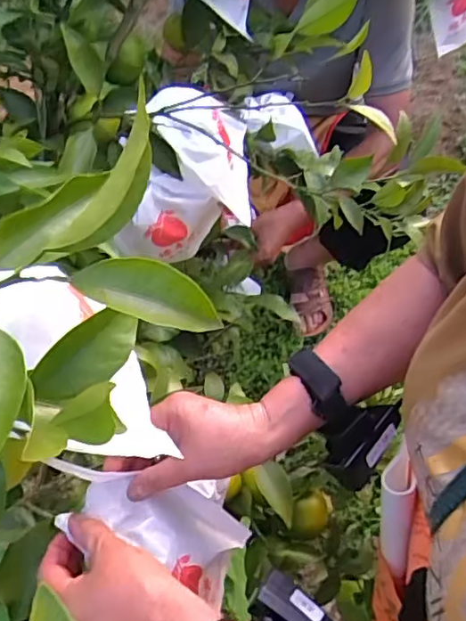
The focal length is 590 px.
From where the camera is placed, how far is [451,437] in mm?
326

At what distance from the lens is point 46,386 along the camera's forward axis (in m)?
0.262

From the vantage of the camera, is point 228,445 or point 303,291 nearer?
point 228,445

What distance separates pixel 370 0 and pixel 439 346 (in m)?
0.845

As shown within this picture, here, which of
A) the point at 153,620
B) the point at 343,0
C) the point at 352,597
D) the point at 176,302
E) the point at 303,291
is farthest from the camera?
the point at 303,291

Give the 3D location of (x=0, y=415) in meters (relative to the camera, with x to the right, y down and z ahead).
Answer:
(-0.084, 0.038, 0.217)

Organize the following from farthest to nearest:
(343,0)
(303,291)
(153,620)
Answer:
(303,291) → (343,0) → (153,620)

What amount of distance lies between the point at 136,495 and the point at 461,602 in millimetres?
249

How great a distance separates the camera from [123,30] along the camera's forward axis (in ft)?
2.121

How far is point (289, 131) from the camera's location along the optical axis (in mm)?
788

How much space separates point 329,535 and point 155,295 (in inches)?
23.13

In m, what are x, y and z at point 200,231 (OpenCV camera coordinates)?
(-0.038, -0.095, 0.702)

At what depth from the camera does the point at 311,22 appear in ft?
1.458

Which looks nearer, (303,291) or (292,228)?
(292,228)

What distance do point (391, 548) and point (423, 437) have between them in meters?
0.190

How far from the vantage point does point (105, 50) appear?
2.165ft

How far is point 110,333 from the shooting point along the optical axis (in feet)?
0.908

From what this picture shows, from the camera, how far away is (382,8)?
98.9 cm

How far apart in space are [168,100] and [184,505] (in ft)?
1.322

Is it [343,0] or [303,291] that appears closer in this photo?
[343,0]

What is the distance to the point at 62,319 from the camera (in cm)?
30.2

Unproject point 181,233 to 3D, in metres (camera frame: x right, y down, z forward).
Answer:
(-0.058, -0.086, 0.662)

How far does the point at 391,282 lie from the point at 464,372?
155mm
